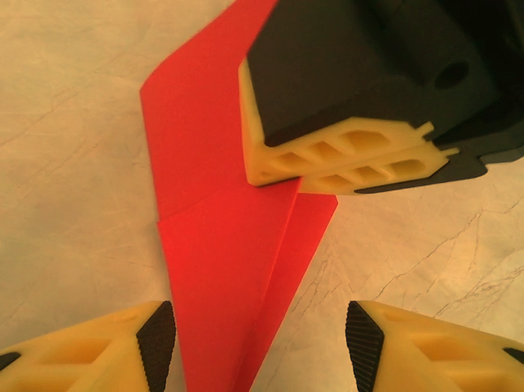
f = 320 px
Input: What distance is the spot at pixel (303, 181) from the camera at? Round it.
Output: 11 cm
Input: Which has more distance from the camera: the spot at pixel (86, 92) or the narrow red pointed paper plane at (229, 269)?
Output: the spot at pixel (86, 92)
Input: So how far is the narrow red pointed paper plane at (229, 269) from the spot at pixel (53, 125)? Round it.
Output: 13 cm
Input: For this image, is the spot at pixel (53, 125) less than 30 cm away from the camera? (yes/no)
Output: yes
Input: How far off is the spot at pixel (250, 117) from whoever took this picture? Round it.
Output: 9 cm
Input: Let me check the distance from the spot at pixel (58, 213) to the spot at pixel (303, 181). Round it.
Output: 12 cm
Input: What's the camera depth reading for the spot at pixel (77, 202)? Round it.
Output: 15 cm
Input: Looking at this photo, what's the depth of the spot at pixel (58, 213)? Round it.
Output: 15 cm
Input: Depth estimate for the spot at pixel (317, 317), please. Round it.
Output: 14 cm
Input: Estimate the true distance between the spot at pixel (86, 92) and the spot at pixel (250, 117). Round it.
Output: 15 cm
